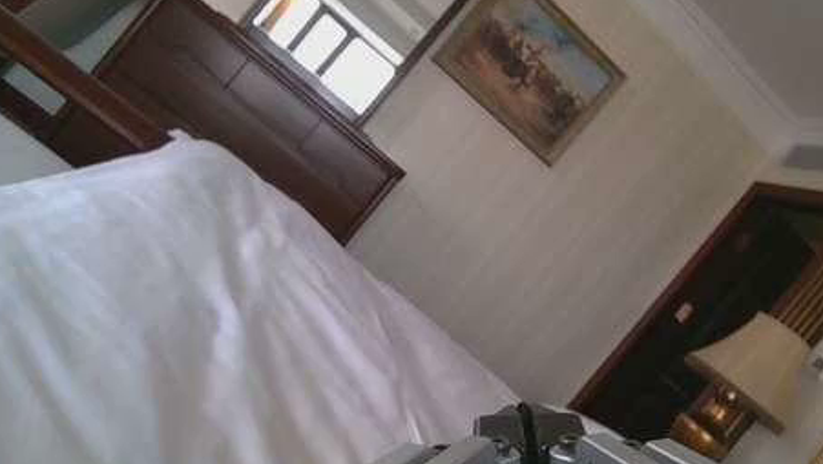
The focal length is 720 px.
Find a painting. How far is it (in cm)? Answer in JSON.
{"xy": [519, 55], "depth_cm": 354.8}
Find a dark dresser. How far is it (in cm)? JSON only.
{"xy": [185, 64], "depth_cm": 277.0}
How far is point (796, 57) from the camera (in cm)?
343.1
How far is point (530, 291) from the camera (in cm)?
380.6
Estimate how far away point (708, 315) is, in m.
3.849
